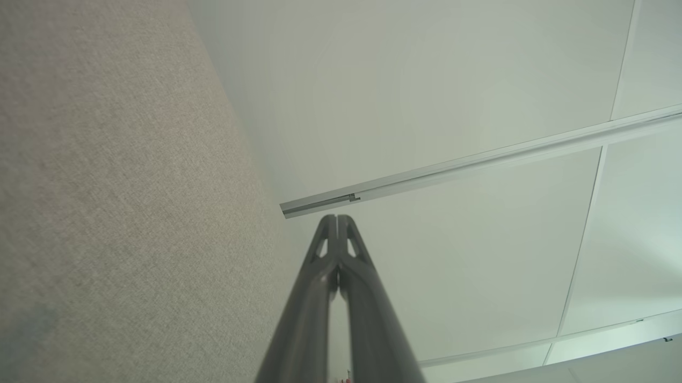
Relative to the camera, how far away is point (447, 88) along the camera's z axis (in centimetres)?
69.1

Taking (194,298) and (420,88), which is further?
(420,88)

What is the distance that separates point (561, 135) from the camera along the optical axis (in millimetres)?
757

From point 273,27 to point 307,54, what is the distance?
0.306 feet

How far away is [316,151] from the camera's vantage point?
0.760m

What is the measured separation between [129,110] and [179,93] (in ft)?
0.262

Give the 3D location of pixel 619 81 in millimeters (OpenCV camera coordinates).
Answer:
(763, -304, 684)

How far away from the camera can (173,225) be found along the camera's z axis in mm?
209

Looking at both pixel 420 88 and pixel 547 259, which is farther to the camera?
pixel 547 259

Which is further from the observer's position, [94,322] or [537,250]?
[537,250]

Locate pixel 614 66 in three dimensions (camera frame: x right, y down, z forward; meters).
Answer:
(0.721, -0.334, 0.662)

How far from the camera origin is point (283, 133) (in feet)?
2.396

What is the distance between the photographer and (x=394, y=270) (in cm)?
99.2

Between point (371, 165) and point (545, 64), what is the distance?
515mm

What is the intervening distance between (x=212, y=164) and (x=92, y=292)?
0.175 metres

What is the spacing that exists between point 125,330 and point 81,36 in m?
0.197

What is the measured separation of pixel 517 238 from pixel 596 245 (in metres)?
0.341

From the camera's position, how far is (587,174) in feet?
2.714

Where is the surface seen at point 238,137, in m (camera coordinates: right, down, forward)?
(-0.150, -0.079, 0.388)

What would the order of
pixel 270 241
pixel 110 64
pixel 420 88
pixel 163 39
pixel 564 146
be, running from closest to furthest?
pixel 110 64, pixel 163 39, pixel 270 241, pixel 420 88, pixel 564 146

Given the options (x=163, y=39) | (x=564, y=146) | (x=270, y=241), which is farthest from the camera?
(x=564, y=146)

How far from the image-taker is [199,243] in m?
0.232

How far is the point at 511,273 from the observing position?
40.04 inches
